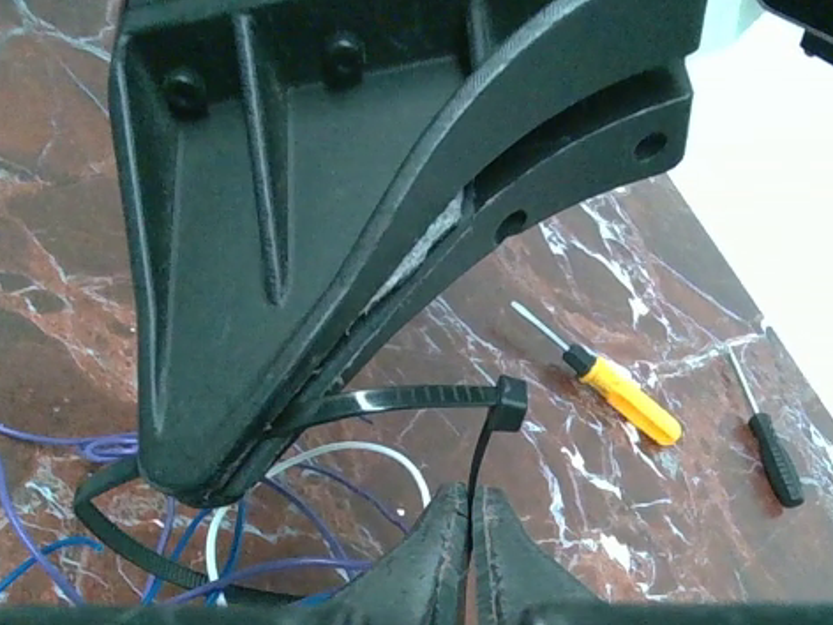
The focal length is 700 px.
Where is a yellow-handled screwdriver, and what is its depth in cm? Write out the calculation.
Location: (595, 369)
Edge pixels: (512, 303), (677, 438)
Size in pixels = √((677 - 512)² + (438 - 303)²) = 213 px
Physical size ≈ 12.8 cm
Depth = focal length × physical size / size in pixels = 700 × 12.8 / 213 = 42.1 cm
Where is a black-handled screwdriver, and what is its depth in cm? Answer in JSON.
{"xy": [779, 466], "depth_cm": 47.6}
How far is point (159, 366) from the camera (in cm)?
11.4
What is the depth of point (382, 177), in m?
0.117
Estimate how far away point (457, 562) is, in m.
0.107
